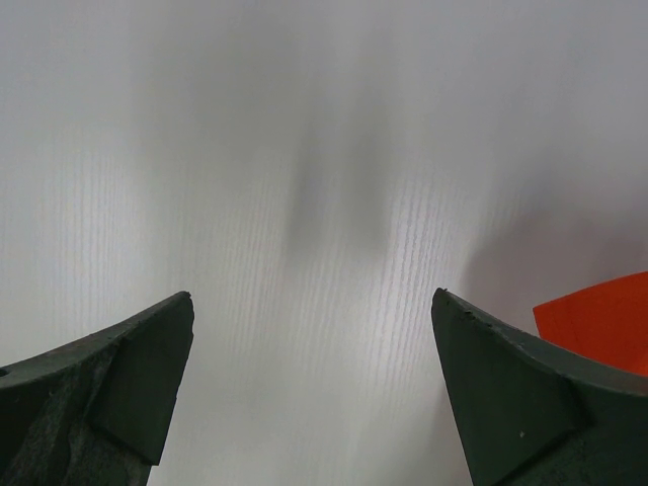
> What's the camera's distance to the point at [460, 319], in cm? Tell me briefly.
The point at [460, 319] is at a depth of 12.1 cm.
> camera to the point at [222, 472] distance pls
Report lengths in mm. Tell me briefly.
The estimated depth of the point at [222, 472] from the camera is 296 mm.
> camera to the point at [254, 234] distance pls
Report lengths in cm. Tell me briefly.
The point at [254, 234] has a depth from the camera of 25.8 cm.
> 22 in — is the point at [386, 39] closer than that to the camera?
Yes
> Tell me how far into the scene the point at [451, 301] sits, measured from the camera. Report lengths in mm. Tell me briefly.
The camera is separated from the point at [451, 301] by 131 mm.
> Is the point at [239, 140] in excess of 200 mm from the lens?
Yes
